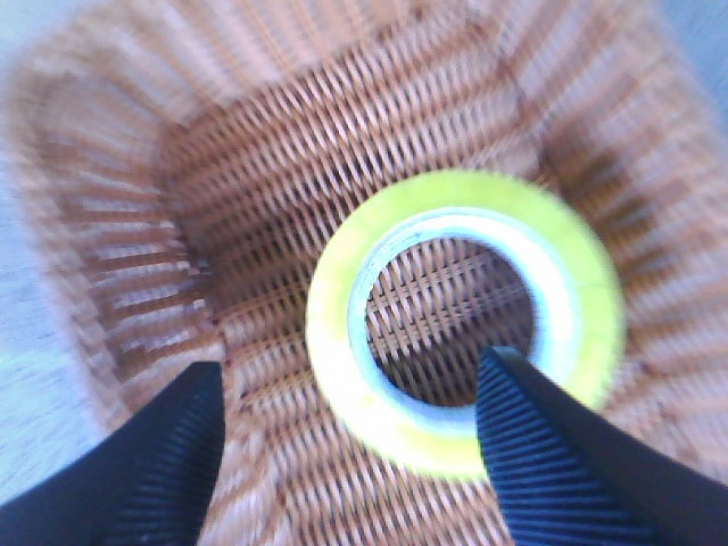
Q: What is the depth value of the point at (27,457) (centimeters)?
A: 28.5 cm
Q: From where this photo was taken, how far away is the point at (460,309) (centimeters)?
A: 25.8 cm
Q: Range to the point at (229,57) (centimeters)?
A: 25.4 cm
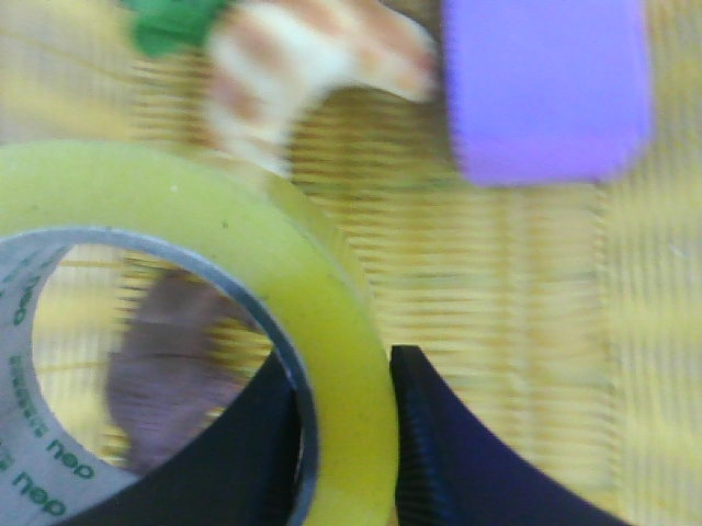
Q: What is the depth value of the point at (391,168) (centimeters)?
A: 24.7 cm
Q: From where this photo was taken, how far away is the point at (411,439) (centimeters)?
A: 8.7 cm
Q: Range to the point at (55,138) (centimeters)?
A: 21.2 cm
